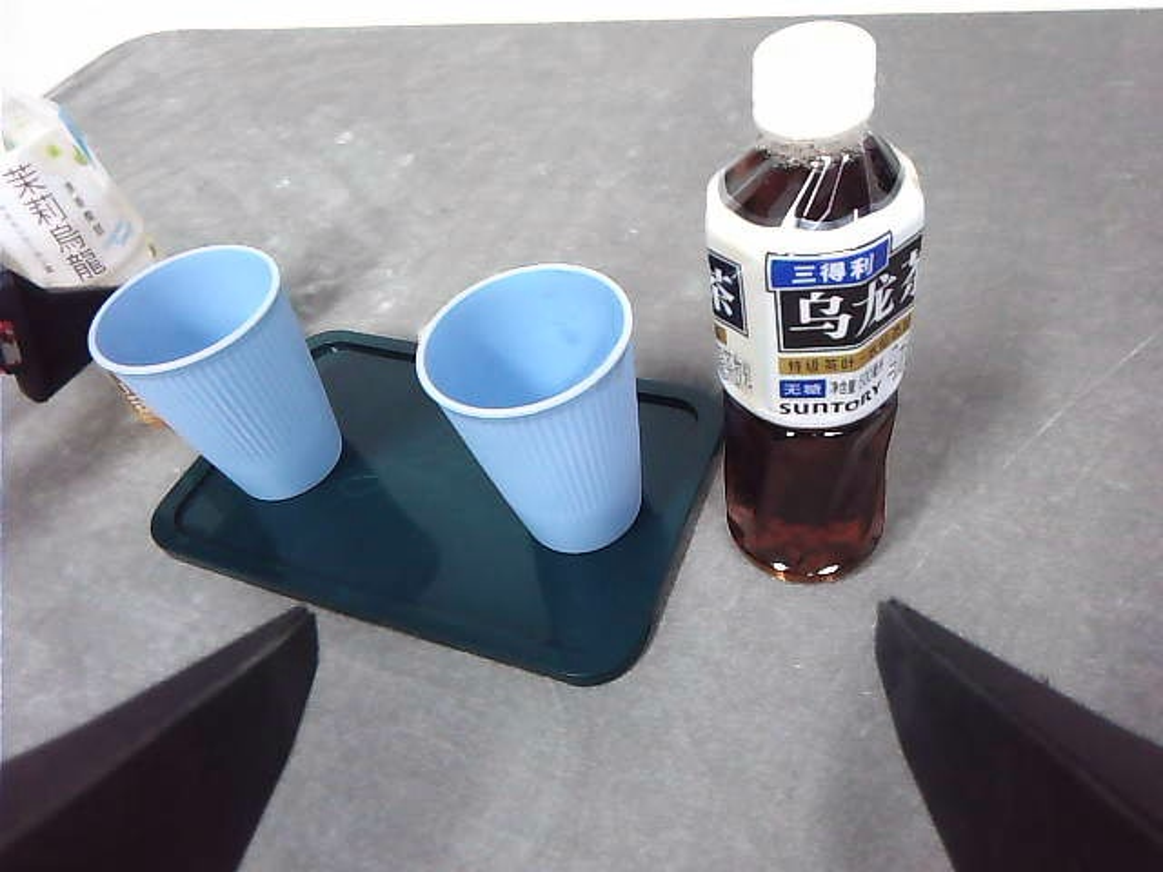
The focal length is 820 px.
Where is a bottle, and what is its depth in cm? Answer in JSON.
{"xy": [818, 213], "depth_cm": 21.3}
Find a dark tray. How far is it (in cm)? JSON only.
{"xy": [406, 544], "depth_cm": 38.1}
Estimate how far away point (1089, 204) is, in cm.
44.8
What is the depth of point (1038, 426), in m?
0.36
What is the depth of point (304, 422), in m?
0.39
